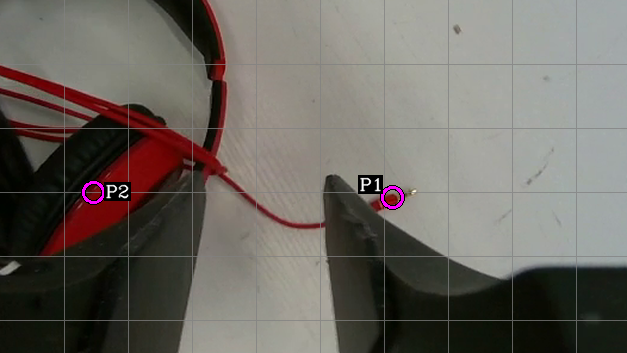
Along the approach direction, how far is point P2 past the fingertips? about 1.5 cm
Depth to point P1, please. about 28.9 cm
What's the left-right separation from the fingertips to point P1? 7.4 cm right
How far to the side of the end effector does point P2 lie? 6.8 cm left
